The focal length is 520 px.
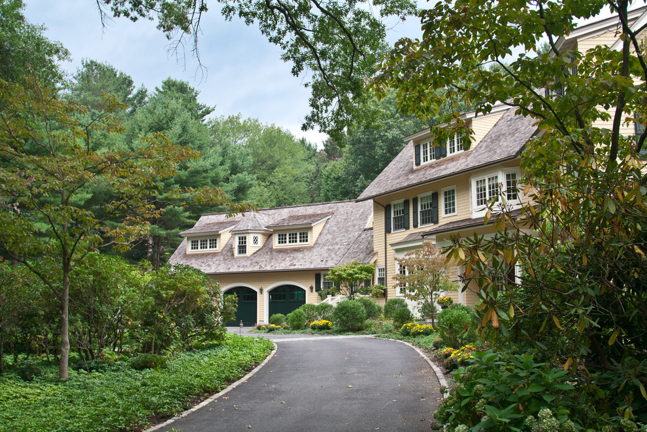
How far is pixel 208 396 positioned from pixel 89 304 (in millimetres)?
3610

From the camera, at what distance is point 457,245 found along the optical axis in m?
4.17

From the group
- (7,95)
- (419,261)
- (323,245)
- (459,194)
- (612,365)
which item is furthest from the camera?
(323,245)

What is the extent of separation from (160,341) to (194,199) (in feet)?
11.0

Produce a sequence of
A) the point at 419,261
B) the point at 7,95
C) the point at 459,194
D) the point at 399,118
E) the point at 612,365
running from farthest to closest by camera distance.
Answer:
the point at 399,118, the point at 459,194, the point at 419,261, the point at 7,95, the point at 612,365

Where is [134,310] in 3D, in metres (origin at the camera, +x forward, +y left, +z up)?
(11.02, 4.04, -2.01)

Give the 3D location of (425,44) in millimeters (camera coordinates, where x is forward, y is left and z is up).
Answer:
(6078, -1204, 2012)

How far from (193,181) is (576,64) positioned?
34554mm

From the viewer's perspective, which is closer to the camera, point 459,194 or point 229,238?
point 459,194

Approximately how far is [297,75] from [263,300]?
2322cm

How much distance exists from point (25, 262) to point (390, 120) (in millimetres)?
37183

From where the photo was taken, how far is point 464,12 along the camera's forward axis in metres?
5.75

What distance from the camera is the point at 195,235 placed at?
3609 cm

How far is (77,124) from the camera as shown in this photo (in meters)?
10.5

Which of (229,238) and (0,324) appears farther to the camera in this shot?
(229,238)

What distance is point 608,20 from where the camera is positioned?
1769cm

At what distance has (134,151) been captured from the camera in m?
10.3

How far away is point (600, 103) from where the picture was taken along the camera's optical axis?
6055 mm

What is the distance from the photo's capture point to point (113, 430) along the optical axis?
642cm

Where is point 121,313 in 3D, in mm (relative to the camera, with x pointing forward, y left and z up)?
(11109, 4339, -2102)

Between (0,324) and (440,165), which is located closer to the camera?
(0,324)

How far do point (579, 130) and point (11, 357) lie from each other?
11430mm

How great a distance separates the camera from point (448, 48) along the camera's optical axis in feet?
19.8
